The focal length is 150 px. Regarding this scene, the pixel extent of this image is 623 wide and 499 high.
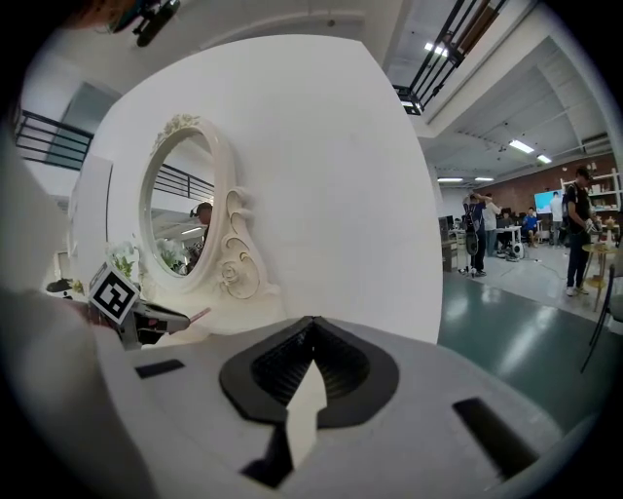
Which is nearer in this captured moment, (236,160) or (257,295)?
(257,295)

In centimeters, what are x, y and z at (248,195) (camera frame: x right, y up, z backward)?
(-19.1, 14.5, -39.9)

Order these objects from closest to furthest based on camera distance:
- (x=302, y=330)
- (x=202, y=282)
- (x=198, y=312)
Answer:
(x=302, y=330) < (x=198, y=312) < (x=202, y=282)

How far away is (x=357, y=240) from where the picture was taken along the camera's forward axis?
16.30 inches

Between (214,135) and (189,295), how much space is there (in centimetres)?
54.6

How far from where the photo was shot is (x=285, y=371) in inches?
2.76

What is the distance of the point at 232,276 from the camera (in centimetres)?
36.3

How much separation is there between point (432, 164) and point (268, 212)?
4926mm

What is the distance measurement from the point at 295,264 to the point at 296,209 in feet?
0.536

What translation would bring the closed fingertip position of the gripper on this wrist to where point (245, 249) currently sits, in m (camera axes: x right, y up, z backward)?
(-0.178, 0.039, -0.271)

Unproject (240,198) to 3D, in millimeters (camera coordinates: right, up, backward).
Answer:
(-203, 129, -374)

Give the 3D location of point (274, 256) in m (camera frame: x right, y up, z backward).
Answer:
(-0.116, -0.036, -0.429)

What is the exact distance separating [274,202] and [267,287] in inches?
9.79

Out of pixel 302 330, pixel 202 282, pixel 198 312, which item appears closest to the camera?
pixel 302 330

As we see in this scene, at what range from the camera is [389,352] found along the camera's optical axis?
0.057 meters

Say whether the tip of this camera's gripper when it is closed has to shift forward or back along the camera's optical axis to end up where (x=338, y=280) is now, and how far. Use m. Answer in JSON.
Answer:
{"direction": "forward", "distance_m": 0.313}

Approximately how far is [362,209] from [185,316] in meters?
0.511

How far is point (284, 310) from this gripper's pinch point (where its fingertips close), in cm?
34.8

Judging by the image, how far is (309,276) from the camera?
42.4cm

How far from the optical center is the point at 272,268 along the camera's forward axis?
1.409ft

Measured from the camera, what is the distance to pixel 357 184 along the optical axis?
0.410 m

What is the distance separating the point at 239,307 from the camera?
37.4 cm

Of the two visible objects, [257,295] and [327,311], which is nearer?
[257,295]

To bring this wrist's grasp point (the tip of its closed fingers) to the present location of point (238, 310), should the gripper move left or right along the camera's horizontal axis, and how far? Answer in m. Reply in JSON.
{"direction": "left", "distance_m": 0.200}

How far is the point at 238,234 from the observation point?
37.7 cm

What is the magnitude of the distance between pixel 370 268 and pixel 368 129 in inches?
18.03
